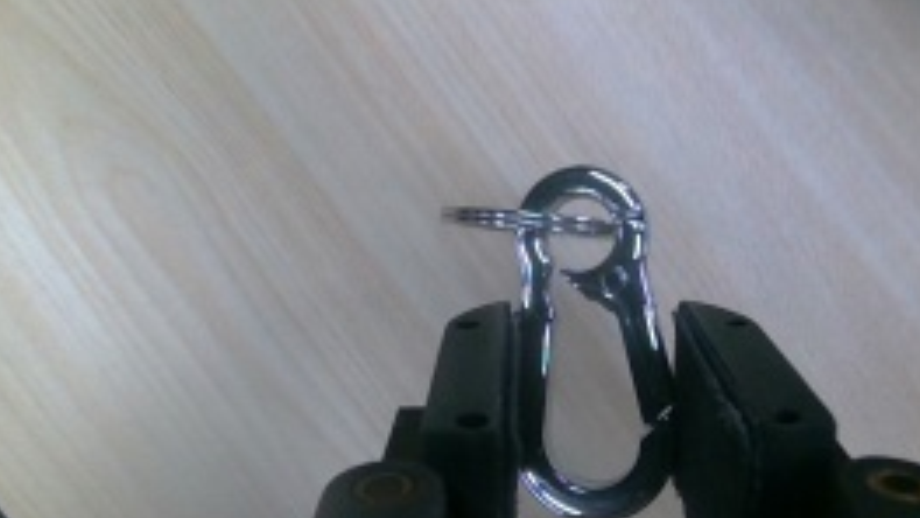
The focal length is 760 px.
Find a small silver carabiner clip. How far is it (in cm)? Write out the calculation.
Location: (613, 281)
Edges: (536, 185), (631, 511)
Size in the image = √((631 − 536)² + (511 − 185)²) = 340 px
Actual size ≈ 5.3 cm
Distance from the camera = focal length × actual size ÷ size in the image = 760 × 5.3 ÷ 340 = 11.8 cm
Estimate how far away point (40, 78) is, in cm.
15.9
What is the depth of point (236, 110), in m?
0.159
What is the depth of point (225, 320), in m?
0.166
